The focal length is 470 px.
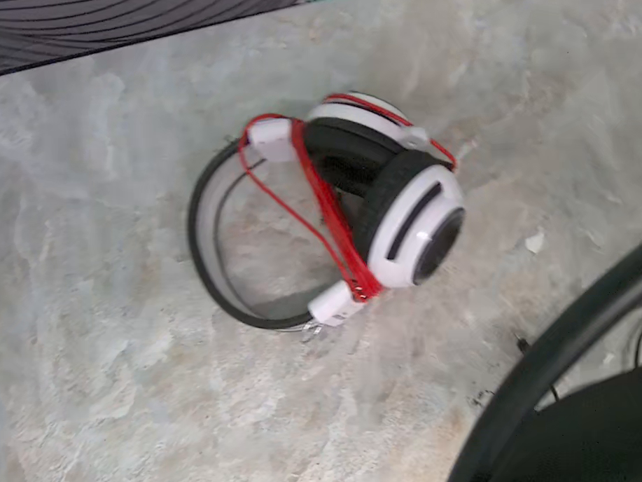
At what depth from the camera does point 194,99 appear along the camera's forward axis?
20.66 inches

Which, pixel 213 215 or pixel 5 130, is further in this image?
pixel 5 130

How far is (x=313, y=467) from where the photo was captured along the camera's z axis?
1.196 ft

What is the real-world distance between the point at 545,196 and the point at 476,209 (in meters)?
0.066

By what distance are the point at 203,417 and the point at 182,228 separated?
0.161 m

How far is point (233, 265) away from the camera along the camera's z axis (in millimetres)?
447

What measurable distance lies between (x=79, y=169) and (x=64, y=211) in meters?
0.040

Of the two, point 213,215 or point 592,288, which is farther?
point 213,215

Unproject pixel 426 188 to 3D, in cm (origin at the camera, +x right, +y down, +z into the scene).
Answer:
(7.6, -3.4, 33.0)

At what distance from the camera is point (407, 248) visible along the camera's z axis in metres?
0.332

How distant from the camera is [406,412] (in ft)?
1.193

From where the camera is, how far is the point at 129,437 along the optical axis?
1.338 feet

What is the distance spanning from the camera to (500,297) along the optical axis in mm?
381

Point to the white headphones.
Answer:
(359, 187)

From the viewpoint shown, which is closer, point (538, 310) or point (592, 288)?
point (592, 288)

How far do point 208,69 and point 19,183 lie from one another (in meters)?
0.198

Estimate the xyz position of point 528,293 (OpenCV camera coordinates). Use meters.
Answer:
(0.179, 0.042, 0.376)

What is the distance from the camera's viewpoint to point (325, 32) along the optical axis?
0.527 m
